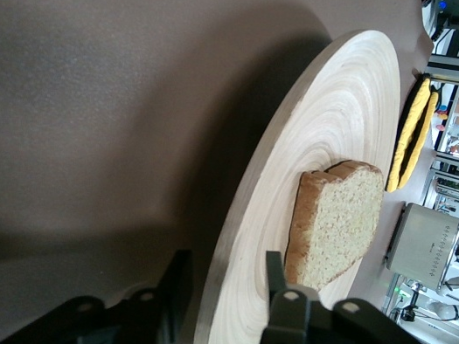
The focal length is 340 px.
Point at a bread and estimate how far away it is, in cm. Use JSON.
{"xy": [337, 211], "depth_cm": 29.3}
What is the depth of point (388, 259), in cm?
116.3
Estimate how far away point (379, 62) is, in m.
0.259
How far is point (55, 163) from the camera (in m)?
0.113
